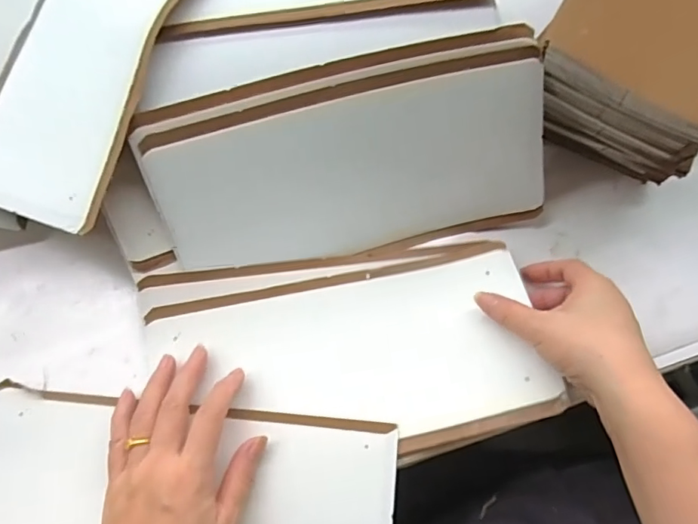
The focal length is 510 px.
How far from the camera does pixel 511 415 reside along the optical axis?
348 mm

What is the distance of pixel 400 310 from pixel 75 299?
0.849 feet

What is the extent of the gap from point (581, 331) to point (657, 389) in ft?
0.162

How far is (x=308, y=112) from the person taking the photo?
0.373 metres

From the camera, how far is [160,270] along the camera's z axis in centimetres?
39.1

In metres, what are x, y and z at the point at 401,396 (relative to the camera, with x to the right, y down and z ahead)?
(0.038, 0.098, 0.368)

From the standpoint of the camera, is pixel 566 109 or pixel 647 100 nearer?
pixel 647 100

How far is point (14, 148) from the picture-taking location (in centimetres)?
38.1

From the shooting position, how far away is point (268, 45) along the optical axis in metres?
0.377

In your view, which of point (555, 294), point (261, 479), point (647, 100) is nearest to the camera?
point (647, 100)

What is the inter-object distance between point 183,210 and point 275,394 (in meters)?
0.153

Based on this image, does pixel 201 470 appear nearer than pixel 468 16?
Yes

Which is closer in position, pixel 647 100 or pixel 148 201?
pixel 647 100

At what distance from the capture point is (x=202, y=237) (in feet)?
1.282

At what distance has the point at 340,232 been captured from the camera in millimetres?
413

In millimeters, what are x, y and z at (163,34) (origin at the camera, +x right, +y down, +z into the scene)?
(-128, -157, 350)

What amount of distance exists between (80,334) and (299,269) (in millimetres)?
176

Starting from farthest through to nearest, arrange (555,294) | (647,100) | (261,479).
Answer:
(555,294)
(261,479)
(647,100)

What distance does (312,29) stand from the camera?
0.389 meters

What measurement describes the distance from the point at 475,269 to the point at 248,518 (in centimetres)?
24.7

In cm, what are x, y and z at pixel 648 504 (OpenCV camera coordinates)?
(16.6, 13.4, 28.0)

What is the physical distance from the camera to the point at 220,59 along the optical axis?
36.6cm

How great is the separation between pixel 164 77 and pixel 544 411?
348 millimetres
